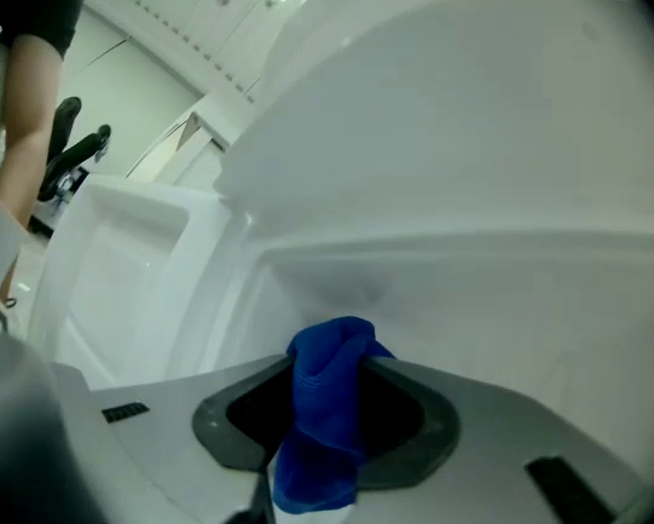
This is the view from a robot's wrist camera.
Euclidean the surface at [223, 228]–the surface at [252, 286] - 46 millimeters
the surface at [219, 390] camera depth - 55 millimeters
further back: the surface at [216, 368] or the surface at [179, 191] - the surface at [179, 191]
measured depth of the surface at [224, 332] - 88 millimeters
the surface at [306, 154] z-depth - 69 millimeters
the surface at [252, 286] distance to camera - 101 millimeters
